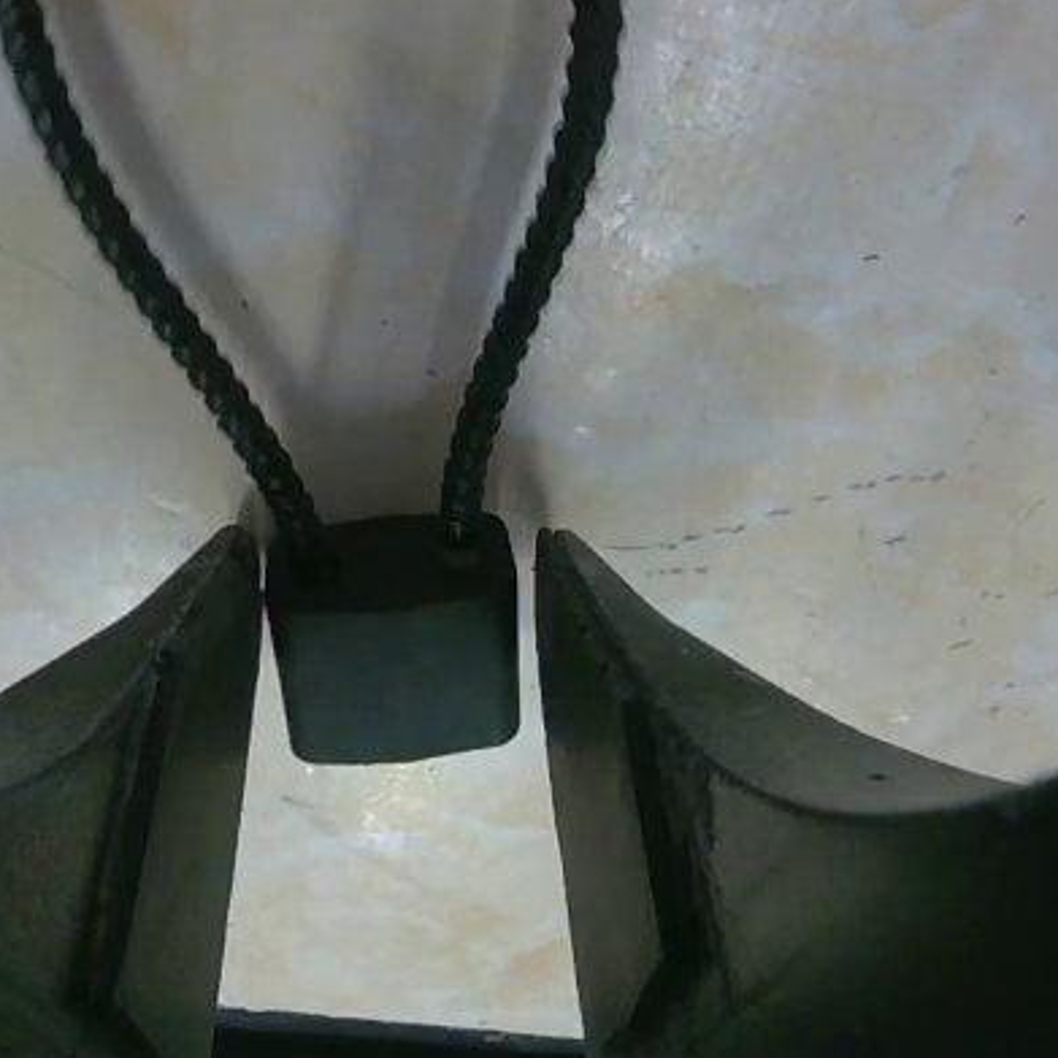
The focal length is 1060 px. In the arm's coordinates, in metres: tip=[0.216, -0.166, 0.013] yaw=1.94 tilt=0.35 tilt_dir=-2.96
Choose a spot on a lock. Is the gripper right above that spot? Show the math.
Lock: pixel (393, 637)
Where the gripper would land: (399, 559)
Gap right in the image: about -0.002 m
Gap up in the image: about -0.002 m
Image right, in the arm's axes = (cos(yaw), sin(yaw)) = (cos(1.94), sin(1.94)) = (-0.361, 0.933)
Image up, in the arm's axes = (-sin(yaw), cos(yaw)) = (-0.933, -0.361)
Move = gap right * image right + gap up * image up = -0.002 * (-0.361, 0.933) + (-0.002) * (-0.933, -0.361) = (0.003, -0.001) m
New position = tip + move = (0.216, -0.166) + (0.003, -0.001) = (0.219, -0.167) m
Distance to move = sqrt(0.003^2 + (-0.001)^2) = 0.003 m
Lined up (within 0.02 m)? 0.003 < 0.02, so yes
